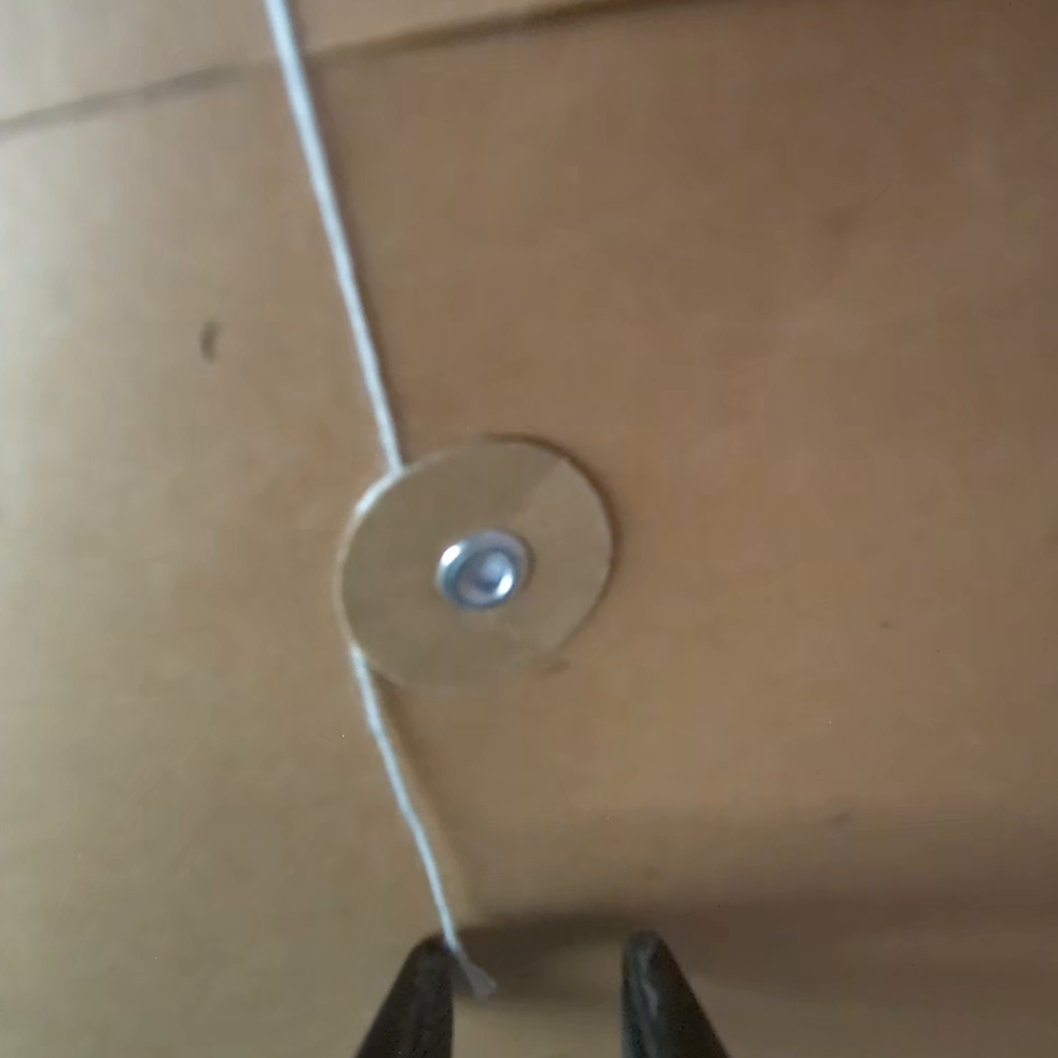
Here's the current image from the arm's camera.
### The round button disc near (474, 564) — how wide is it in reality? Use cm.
Approx. 2.8 cm.

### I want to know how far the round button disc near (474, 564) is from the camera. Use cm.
Approx. 7.1 cm.

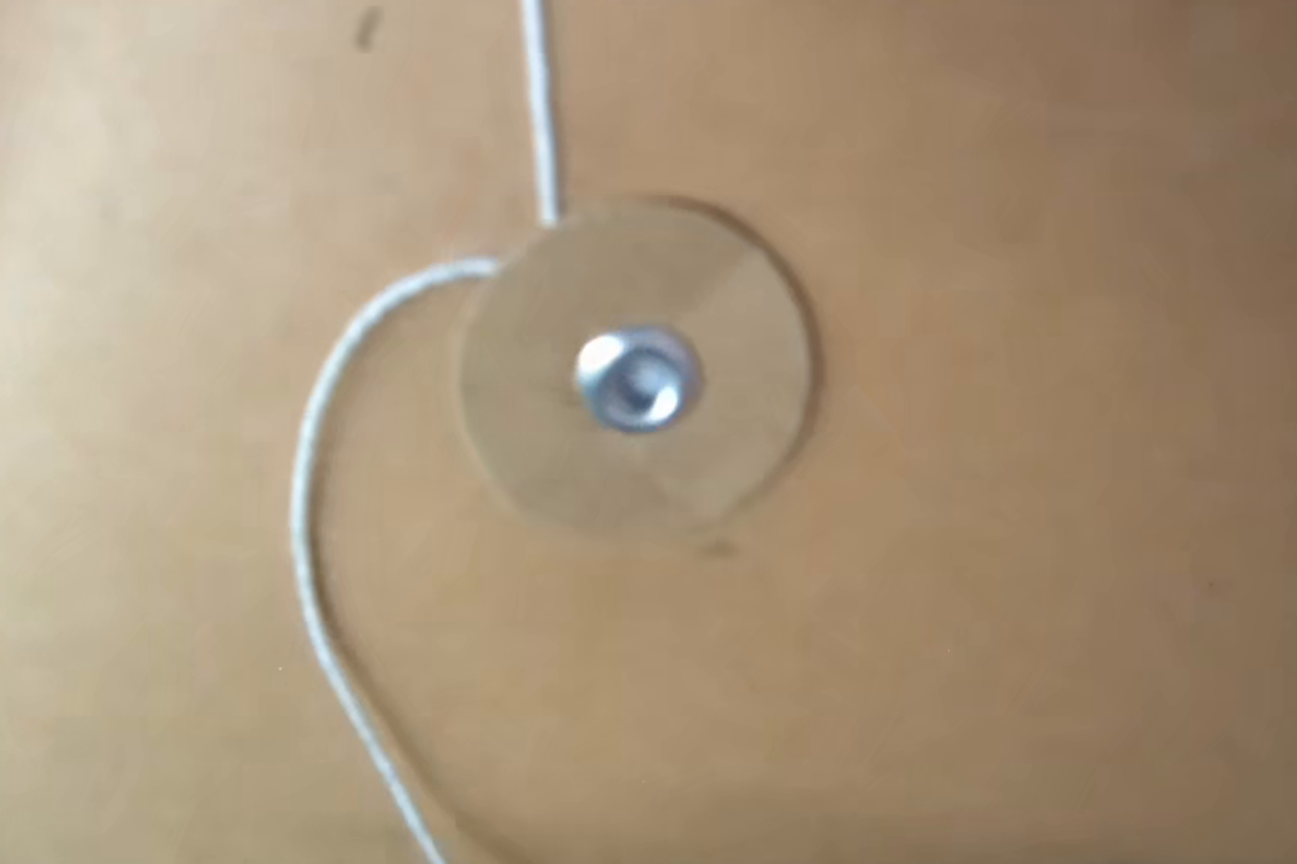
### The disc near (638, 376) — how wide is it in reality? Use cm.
Approx. 2.6 cm.

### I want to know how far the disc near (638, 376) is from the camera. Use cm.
Approx. 7.3 cm.

